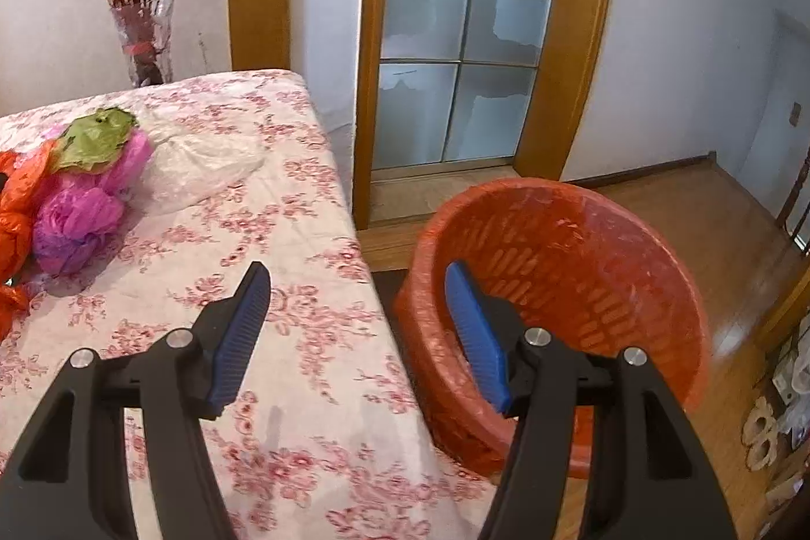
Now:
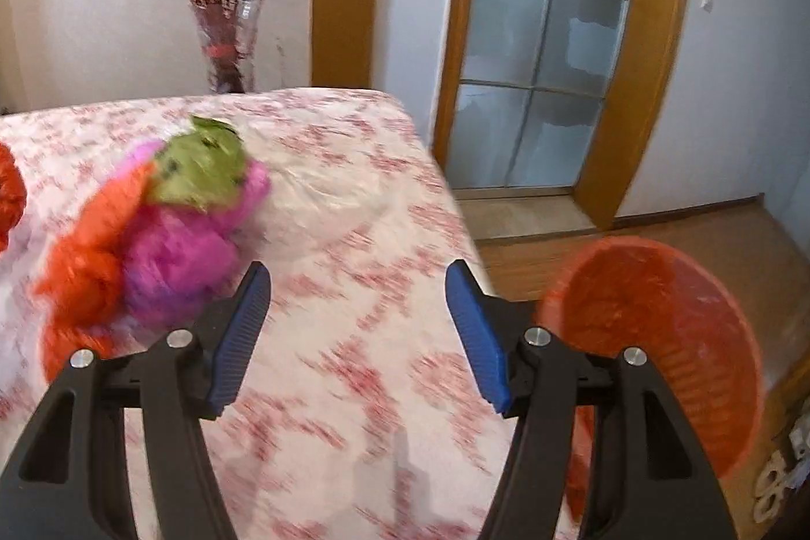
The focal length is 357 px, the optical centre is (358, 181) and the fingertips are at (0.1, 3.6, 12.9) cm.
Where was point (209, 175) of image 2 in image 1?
[97, 144]
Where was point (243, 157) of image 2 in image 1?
[129, 129]
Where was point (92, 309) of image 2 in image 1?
[9, 265]
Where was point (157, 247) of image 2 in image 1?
[55, 205]
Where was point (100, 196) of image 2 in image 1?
[18, 171]
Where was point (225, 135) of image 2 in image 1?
[116, 113]
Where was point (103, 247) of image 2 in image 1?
[17, 210]
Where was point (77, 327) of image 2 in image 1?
out of view
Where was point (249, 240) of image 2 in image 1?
[138, 201]
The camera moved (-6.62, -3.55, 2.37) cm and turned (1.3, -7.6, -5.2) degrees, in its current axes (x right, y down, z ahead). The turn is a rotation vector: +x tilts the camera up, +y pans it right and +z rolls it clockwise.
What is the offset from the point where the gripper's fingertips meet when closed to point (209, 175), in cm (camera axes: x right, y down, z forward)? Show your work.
Match in image 1: (97, 144)
Lens distortion: too large to triangulate
Depth by eye ≈ 21.1 cm
Right of the camera ≈ -9.4 cm
Down from the camera ≈ -0.3 cm
Offset = (right, down, depth) - fingertips = (-9.4, -0.3, 21.1) - (0.1, 3.6, 12.9) = (-9.5, -3.9, 8.2) cm
Would the fingertips close on that exact spot? no
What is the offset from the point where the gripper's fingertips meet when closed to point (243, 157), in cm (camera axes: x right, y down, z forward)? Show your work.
Match in image 1: (129, 129)
Lens distortion: too large to triangulate
Depth by eye ≈ 24.4 cm
Right of the camera ≈ -8.2 cm
Down from the camera ≈ -1.7 cm
Offset = (right, down, depth) - fingertips = (-8.2, -1.7, 24.4) - (0.1, 3.6, 12.9) = (-8.3, -5.3, 11.5) cm
Would the fingertips close on that exact spot? no
